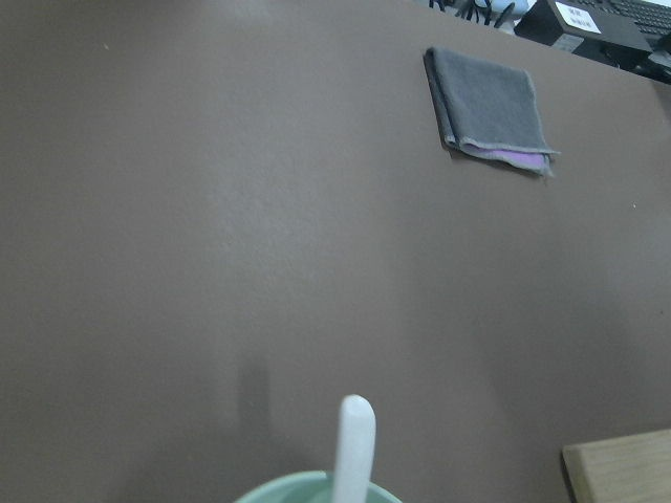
> Out of pixel (436,309) and pixel (102,269), which one is the farther away? Answer in a sentence.
As for pixel (436,309) and pixel (102,269), the farther away is pixel (436,309).
> Out of pixel (87,359) and pixel (463,462), which one is the farther away? Answer in a sentence.
As for pixel (87,359) and pixel (463,462), the farther away is pixel (463,462).
> Out of pixel (247,420) and pixel (176,127), which one is the farther away? Answer in a sentence.
As for pixel (247,420) and pixel (176,127), the farther away is pixel (176,127).
> Are the camera and pixel (67,31) less than 500 mm apart?
yes
> Pixel (102,269) from pixel (247,420), distance? In mm, please. No need to be exact. Answer in a sentence.
From pixel (102,269) to pixel (247,420) it is 117 mm.
> If you measured straight from pixel (463,462) to pixel (176,127) with a ruler, what would you get? In mm, please. No need to be exact. Answer in a sentence.
Pixel (463,462) and pixel (176,127) sit about 290 mm from each other.
> Please compute the straight-line distance between pixel (87,359) and pixel (436,309). In mm, please. No need to be exact. Answer in a sentence.
distance from pixel (87,359) to pixel (436,309) is roughly 226 mm
